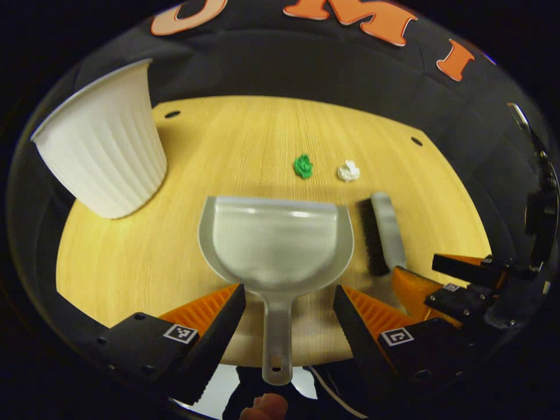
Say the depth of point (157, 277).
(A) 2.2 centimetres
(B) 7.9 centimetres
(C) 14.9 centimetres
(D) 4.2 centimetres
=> C
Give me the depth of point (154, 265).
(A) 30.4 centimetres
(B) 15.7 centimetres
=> B
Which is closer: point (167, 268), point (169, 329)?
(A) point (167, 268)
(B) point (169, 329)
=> B
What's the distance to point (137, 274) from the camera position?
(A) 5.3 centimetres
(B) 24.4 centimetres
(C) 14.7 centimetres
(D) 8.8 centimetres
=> C
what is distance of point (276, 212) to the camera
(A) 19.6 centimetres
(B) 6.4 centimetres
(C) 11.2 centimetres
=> A
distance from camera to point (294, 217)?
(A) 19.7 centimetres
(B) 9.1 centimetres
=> A
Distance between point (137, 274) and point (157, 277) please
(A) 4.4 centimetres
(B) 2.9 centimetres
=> B
